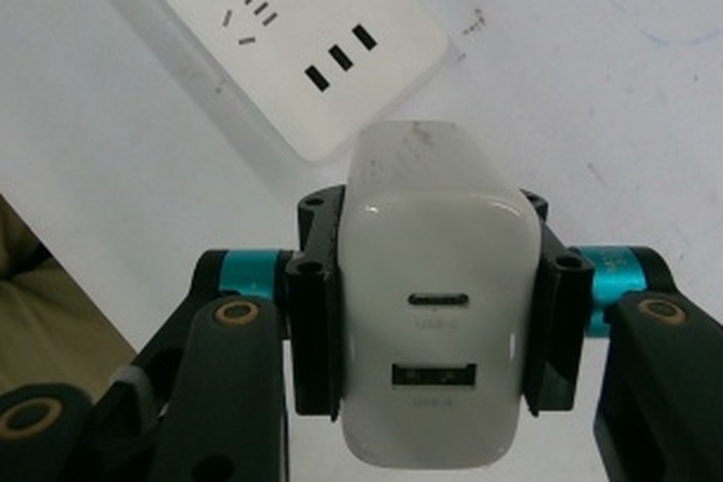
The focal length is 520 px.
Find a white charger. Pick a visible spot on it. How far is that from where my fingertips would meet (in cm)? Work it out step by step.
Where the fingertips would meet: pixel (403, 227), depth ≈ 11.2 cm
White charger: pixel (443, 329), depth ≈ 8.1 cm
Ahead = object depth − fingertip depth = 8.1 − 11.2 = -3.1 cm
Right of the fingertips ≈ 0.4 cm
Down from the fingertips ≈ 1.4 cm
Straight-line distance = √(ahead² + right² + down²) = √((-3.1)² + 0.4² + 1.4²) = 3.4 cm
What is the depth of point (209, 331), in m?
0.067
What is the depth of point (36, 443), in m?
0.051
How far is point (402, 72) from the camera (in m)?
0.229
